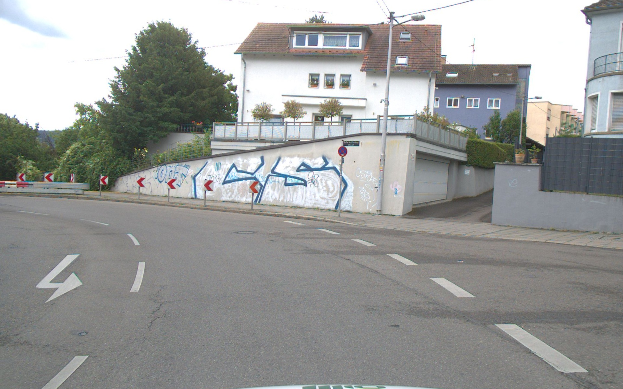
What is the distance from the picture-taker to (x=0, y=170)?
47.8 m

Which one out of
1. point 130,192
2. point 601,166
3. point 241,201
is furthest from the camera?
point 130,192

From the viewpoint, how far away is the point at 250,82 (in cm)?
3553

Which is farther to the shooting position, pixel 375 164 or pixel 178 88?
pixel 178 88

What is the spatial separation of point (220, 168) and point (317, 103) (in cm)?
718

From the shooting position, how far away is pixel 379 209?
75.6 feet

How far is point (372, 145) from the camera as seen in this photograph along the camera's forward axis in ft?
77.8

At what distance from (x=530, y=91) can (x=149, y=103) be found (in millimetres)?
39977

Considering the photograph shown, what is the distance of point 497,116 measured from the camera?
4890 cm

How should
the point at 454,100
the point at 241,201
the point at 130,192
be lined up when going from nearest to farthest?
the point at 241,201, the point at 130,192, the point at 454,100

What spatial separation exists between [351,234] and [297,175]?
10636 mm

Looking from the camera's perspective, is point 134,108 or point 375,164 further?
point 134,108

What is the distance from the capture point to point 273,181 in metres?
27.2

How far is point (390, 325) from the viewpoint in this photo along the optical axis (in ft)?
19.0

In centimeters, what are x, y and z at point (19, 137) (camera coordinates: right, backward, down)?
(-2851, -5027, -492)

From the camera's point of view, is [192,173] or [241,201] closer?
[241,201]

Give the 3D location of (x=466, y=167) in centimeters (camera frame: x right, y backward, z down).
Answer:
(889, -3107, -135)

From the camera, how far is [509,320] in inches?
237

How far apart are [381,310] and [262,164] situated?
21.9 meters

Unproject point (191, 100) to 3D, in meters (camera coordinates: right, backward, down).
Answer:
(-9.10, -38.03, -6.27)

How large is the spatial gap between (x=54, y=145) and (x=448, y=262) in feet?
184

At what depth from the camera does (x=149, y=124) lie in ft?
120

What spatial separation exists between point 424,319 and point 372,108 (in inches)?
1054
